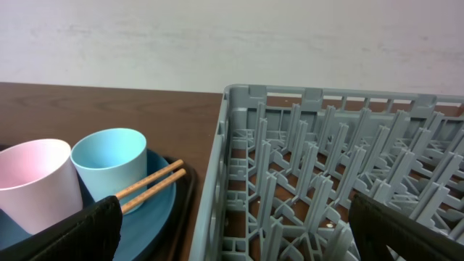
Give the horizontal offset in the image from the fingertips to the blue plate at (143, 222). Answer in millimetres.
Left: 102 mm
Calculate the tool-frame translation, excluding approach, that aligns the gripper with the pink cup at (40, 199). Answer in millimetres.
Left: 180 mm and down: 81 mm
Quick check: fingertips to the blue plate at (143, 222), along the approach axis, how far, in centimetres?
13.2 cm
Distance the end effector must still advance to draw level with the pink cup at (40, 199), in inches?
4.0 in
